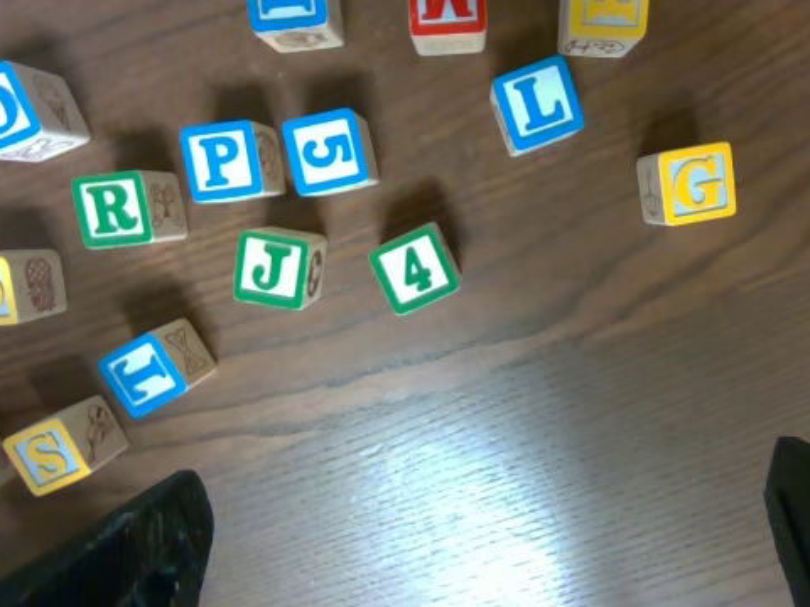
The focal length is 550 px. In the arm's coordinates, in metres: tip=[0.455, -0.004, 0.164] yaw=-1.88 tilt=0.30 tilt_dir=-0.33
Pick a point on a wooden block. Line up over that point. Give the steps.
Wooden block: pixel (0, 287)
Going straight down, the gripper lands at: (470, 327)
Offset right in the image ≈ -0.201 m
Offset up in the image ≈ 0.023 m
Image right, in the arm's axes = (cos(yaw), sin(yaw)) = (cos(-1.88), sin(-1.88)) = (-0.304, -0.953)
Image up, in the arm's axes = (-sin(yaw), cos(yaw)) = (0.953, -0.304)
Move = offset right * image right + offset up * image up = -0.201 * (-0.304, -0.953) + 0.023 * (0.953, -0.304) = (0.083, 0.185) m
New position = tip + move = (0.455, -0.004) + (0.083, 0.185) = (0.538, 0.181) m
Length of the move = sqrt(0.083^2 + 0.185^2) = 0.203 m
Already lined up (within 0.02 m)? 0.203 >= 0.02, so no
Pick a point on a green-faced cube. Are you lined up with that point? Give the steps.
Green-faced cube: pixel (129, 203)
Going straight down, the gripper lands at: (470, 327)
Offset right in the image ≈ -0.141 m
Offset up in the image ≈ 0.058 m
Image right, in the arm's axes = (cos(yaw), sin(yaw)) = (cos(-1.88), sin(-1.88)) = (-0.304, -0.953)
Image up, in the arm's axes = (-sin(yaw), cos(yaw)) = (0.953, -0.304)
Move = offset right * image right + offset up * image up = -0.141 * (-0.304, -0.953) + 0.058 * (0.953, -0.304) = (0.098, 0.117) m
New position = tip + move = (0.455, -0.004) + (0.098, 0.117) = (0.553, 0.113) m
Length of the move = sqrt(0.098^2 + 0.117^2) = 0.153 m
Lined up (within 0.02 m)? 0.153 >= 0.02, so no
